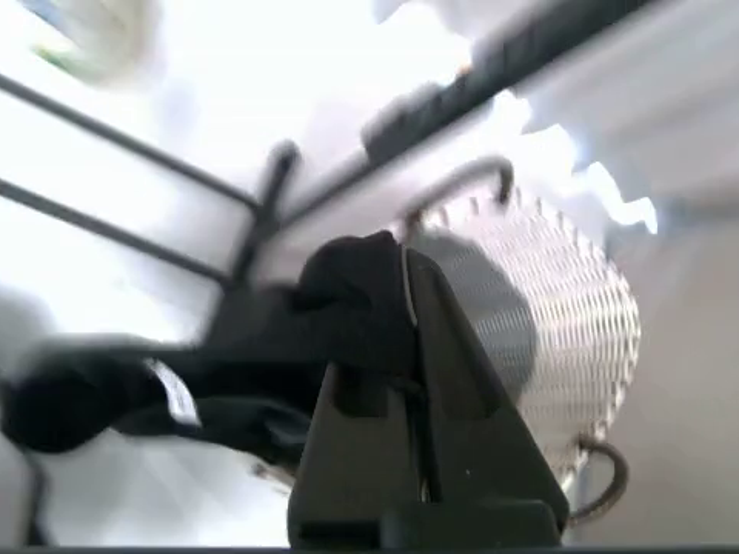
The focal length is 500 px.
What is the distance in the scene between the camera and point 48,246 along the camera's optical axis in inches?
28.22

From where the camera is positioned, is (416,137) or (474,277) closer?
(416,137)

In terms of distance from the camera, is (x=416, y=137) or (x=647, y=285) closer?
(x=416, y=137)

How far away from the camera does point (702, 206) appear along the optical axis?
126.4cm

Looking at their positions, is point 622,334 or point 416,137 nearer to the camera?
point 416,137

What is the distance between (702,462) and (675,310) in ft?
1.146

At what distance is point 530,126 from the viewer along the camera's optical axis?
1244 mm

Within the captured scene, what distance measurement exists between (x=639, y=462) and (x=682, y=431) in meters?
0.116

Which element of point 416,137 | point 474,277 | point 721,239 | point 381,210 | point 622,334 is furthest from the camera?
point 721,239

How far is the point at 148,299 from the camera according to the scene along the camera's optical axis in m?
0.780

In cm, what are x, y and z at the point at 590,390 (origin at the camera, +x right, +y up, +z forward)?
(28.0, -14.4, 64.0)

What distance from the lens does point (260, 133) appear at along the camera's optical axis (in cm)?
91.5

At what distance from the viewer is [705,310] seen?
1.159m

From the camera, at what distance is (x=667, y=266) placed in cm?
126.3

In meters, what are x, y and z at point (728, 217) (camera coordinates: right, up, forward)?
(0.857, 0.141, 1.207)

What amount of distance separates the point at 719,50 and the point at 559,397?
29.06 inches

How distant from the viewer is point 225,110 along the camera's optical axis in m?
0.885

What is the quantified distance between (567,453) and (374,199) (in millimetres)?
623

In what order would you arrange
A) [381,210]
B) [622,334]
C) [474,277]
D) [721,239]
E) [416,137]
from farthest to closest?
[721,239] → [381,210] → [474,277] → [622,334] → [416,137]

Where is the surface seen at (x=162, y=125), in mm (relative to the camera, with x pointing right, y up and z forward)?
(-347, 255, 825)

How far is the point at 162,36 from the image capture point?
86.0cm

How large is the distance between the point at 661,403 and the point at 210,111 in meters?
1.140

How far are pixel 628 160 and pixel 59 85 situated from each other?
4.053 feet
